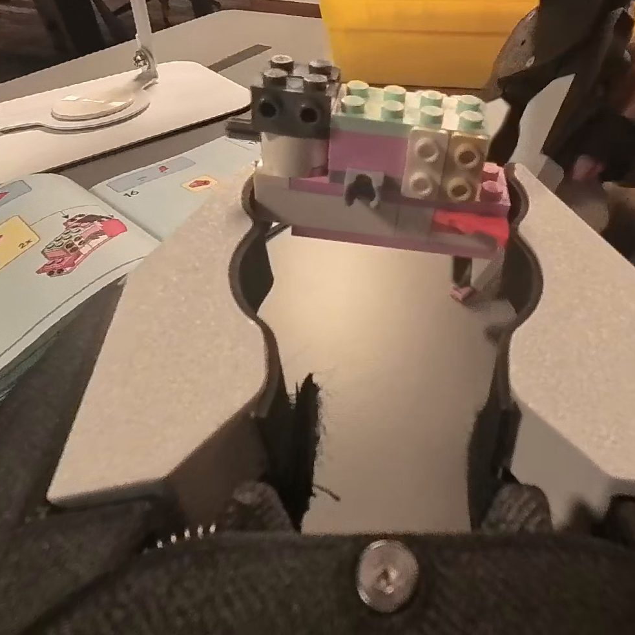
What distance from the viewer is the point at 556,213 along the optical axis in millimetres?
102

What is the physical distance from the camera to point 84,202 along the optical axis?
0.295 metres

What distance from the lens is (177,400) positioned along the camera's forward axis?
78mm

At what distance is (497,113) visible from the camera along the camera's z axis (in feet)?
0.789

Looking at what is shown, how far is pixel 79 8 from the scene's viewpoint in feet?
8.407

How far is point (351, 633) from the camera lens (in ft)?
0.172

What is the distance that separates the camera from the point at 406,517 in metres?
0.178

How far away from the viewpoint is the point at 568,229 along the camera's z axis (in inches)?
3.85

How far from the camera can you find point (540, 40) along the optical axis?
222mm
